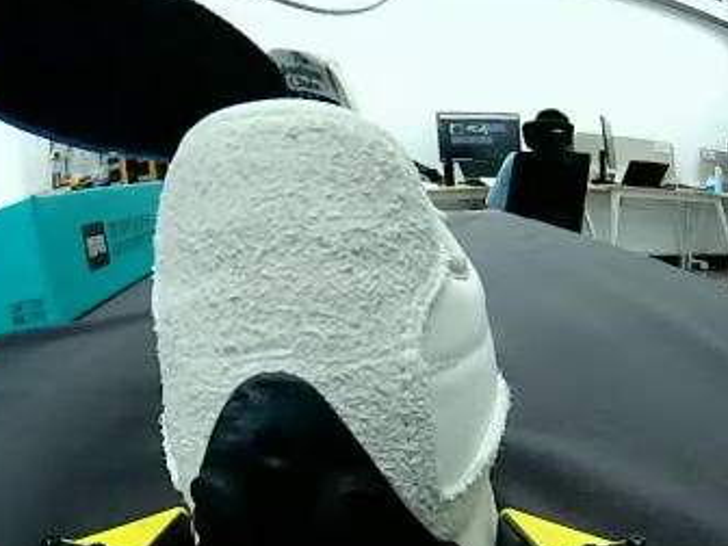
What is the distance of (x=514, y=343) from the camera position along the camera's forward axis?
0.262m

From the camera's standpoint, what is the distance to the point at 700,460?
0.131m

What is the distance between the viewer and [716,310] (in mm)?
287

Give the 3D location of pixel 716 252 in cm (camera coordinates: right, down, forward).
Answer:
(326.6, -33.9, 334.5)

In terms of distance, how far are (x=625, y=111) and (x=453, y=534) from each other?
13.026 feet

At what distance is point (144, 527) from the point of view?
3.09 inches

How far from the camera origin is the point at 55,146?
3.034 meters

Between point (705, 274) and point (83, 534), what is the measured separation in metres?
4.343

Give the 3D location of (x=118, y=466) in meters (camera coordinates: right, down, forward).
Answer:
(-0.106, 0.080, 0.163)

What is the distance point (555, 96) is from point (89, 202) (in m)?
3.431

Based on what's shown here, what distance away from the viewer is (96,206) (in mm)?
493

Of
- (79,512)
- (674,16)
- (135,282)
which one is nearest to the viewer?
(79,512)

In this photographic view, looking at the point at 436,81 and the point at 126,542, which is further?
the point at 436,81

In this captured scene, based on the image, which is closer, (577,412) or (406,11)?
(577,412)

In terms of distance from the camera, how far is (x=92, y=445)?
0.591ft

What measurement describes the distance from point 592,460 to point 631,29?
4.216 meters

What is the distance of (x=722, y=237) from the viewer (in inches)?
129.94

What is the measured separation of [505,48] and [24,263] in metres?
3.453

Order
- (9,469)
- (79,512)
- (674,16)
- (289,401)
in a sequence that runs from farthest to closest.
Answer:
1. (674,16)
2. (9,469)
3. (79,512)
4. (289,401)

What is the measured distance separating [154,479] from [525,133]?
2.380m

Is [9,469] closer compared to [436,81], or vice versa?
[9,469]

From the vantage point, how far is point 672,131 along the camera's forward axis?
10.375 feet

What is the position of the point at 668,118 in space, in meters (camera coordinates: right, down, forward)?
(2.583, -1.435, 3.142)
